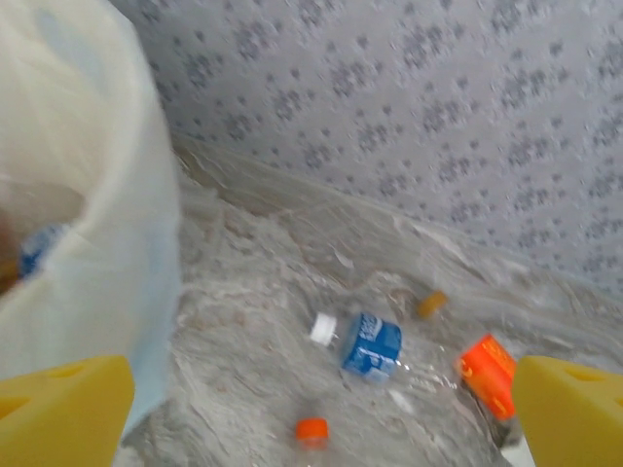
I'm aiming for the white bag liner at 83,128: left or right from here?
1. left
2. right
1. left

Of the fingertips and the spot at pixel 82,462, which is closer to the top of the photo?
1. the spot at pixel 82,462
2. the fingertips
2. the fingertips

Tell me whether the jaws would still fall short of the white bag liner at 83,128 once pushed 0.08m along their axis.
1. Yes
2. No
1. Yes

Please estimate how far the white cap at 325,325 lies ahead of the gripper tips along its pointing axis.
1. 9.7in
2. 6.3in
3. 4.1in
1. 9.7in

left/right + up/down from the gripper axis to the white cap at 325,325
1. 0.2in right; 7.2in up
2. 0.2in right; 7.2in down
2. 0.2in right; 7.2in down

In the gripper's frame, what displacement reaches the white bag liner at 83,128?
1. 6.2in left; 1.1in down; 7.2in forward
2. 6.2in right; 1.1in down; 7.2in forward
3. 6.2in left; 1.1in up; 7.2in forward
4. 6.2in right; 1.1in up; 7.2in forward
3. 6.2in left; 1.1in up; 7.2in forward

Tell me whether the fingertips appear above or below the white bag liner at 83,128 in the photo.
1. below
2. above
1. below

